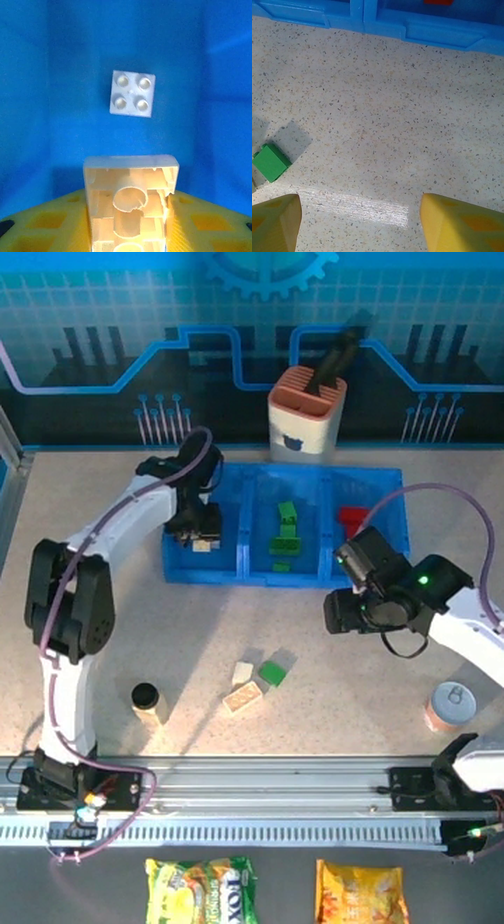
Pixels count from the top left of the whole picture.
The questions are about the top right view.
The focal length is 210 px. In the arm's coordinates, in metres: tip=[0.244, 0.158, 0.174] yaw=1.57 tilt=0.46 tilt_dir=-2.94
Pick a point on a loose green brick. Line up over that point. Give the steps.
Loose green brick: at (271, 162)
Spot straight below the gripper: (373, 154)
Gap right in the picture ≈ -0.127 m
Gap up in the picture ≈ -0.009 m
Picture right, in the arm's axes = (cos(yaw), sin(yaw)) = (cos(1.57), sin(1.57)) = (0.001, 1.000)
Picture up, in the arm's axes = (-sin(yaw), cos(yaw)) = (-1.000, 0.001)
Move = gap right × picture right + gap up × picture up = -0.127 × (0.001, 1.000) + (-0.009) × (-1.000, 0.001) = (0.009, -0.127) m
Goal = tip + move = (0.244, 0.158) + (0.009, -0.127) = (0.253, 0.031) m
Length of the move = √(0.009² + (-0.127)²) = 0.127 m
Lined up to begin with (within 0.02 m)? 0.127 ≥ 0.02, so no
